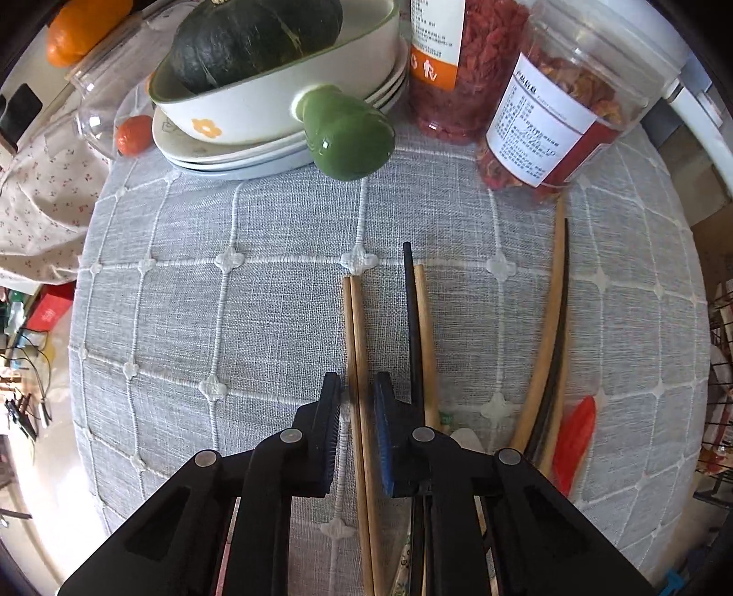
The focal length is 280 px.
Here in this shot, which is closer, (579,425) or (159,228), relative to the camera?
(579,425)

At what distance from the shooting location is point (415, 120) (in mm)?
147

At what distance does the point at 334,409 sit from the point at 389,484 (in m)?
0.04

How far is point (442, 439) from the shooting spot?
0.08 meters

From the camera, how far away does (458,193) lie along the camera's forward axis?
0.14m

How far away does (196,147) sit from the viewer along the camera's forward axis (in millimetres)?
115

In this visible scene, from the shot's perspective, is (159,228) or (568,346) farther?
(159,228)

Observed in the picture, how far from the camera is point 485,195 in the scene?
0.14 m

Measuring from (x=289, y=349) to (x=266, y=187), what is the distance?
93 mm

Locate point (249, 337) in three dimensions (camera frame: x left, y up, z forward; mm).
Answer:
(55, -14, 136)

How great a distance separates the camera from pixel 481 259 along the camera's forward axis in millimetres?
132

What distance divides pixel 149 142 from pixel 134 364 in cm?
19.4

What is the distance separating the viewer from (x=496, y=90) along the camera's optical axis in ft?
0.30

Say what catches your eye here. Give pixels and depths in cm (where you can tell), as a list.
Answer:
- dark squash [256,40]
- grey checked cloth [229,321]: 13.8 cm
- black chopstick [412,321]: 12.6 cm

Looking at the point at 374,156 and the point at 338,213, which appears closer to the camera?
the point at 374,156

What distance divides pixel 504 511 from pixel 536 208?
155mm

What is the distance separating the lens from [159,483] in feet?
0.41

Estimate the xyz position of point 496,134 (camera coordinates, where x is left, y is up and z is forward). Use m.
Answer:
(-0.067, 0.085, 0.105)
